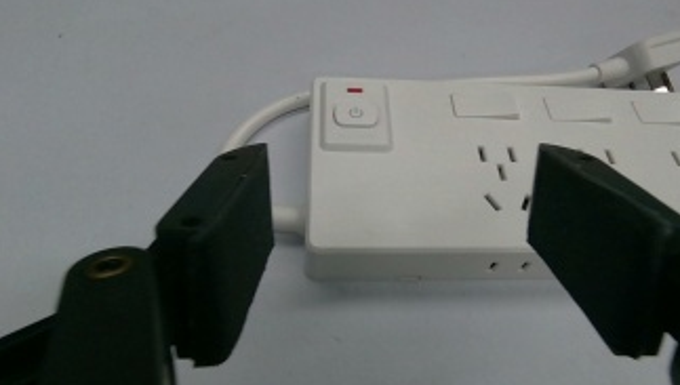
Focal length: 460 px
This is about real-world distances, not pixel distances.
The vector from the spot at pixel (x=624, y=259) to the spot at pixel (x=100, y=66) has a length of 9.8 inches.
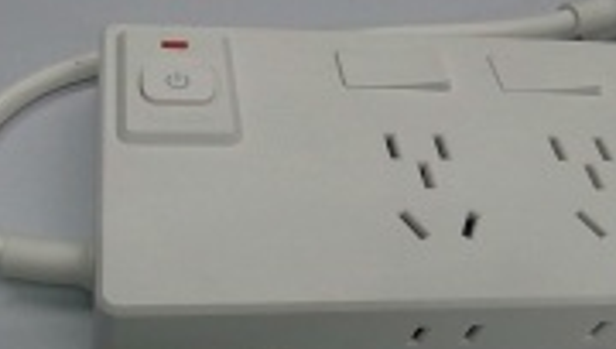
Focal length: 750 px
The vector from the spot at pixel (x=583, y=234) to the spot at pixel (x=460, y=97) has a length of 1.9 inches.
